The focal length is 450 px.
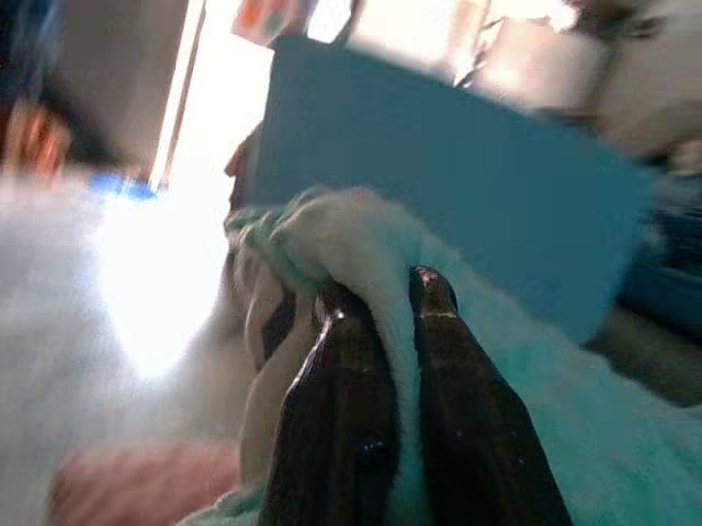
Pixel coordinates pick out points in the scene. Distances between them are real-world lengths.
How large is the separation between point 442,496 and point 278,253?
7.4 cm

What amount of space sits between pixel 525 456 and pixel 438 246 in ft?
0.21

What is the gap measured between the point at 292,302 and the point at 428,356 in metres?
0.06

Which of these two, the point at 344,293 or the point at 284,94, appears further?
the point at 284,94

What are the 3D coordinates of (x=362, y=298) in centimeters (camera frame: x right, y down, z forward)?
(0.1, 0.6, 7.7)

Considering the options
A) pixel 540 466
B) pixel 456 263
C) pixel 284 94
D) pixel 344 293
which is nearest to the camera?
pixel 540 466

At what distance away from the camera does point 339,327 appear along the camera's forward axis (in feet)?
0.23

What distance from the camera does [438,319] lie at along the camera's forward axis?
7.0cm

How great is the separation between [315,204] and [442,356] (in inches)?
2.26

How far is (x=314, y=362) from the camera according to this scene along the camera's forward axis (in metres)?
0.07

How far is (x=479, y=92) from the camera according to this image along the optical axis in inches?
14.55

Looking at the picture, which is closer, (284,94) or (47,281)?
(284,94)

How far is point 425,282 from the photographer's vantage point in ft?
0.26

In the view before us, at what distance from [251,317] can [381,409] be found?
8.5cm

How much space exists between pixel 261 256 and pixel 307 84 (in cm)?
24.0

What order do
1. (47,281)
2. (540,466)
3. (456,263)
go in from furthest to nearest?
(47,281)
(456,263)
(540,466)

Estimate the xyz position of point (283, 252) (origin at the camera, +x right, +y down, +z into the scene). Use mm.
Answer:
(-18, -2, 112)

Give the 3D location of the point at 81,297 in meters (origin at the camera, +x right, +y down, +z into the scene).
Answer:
(-0.542, 0.071, 0.884)

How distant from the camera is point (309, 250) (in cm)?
9.8

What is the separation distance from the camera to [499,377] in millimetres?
64

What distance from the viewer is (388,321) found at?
0.07 metres

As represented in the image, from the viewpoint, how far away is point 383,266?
0.08m
